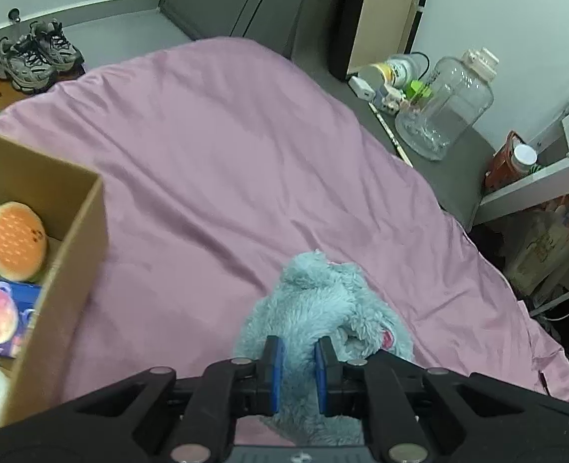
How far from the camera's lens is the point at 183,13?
1278 mm

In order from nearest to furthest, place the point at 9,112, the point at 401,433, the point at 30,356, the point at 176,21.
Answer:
1. the point at 401,433
2. the point at 30,356
3. the point at 9,112
4. the point at 176,21

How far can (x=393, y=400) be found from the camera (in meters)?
0.076

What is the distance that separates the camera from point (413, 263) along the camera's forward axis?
40.9cm

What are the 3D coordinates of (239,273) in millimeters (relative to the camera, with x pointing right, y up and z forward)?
(-38, -35, 312)

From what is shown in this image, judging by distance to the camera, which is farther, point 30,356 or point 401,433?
point 30,356

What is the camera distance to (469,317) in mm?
391

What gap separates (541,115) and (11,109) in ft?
3.347

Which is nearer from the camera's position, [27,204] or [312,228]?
[27,204]

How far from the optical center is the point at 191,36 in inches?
50.74

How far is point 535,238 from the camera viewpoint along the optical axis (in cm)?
70.6

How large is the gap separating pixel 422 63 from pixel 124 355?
915 mm

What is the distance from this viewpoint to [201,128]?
1.253 ft

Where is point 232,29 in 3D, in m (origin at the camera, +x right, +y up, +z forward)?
(-0.192, 0.724, 1.185)

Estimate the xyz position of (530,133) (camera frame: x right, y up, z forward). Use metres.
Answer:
(0.611, 0.258, 0.759)

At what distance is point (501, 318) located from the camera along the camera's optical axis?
0.405 m

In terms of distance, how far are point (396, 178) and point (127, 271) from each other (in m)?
0.351

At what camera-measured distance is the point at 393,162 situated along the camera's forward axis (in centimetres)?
49.6

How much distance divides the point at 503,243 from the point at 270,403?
994 millimetres

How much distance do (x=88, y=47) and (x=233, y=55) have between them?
3.001ft

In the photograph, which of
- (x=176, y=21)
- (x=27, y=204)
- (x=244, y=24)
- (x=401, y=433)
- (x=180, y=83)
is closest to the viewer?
(x=401, y=433)

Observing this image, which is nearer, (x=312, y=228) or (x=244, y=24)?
(x=312, y=228)

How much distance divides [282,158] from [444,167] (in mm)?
380
